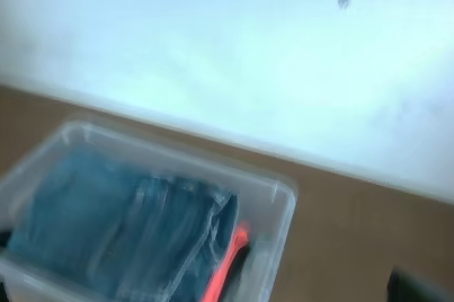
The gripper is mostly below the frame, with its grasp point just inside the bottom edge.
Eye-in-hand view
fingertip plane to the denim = 35 cm
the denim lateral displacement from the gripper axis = 8 cm to the left
